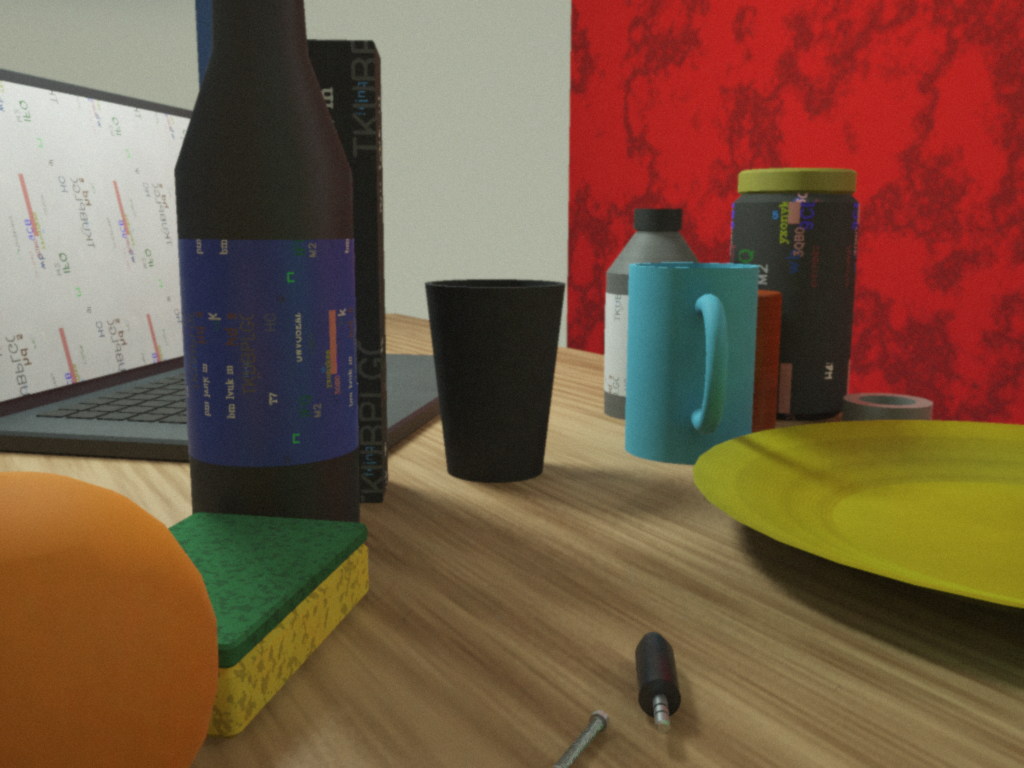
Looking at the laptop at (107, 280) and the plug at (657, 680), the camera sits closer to the plug.
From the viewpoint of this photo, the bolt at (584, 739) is 9in away.
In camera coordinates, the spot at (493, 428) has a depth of 17in.
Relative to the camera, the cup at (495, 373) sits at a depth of 17in.
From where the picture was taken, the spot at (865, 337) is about 39in away.
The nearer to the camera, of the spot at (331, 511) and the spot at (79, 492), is the spot at (79, 492).
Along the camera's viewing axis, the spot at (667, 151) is 48in out.
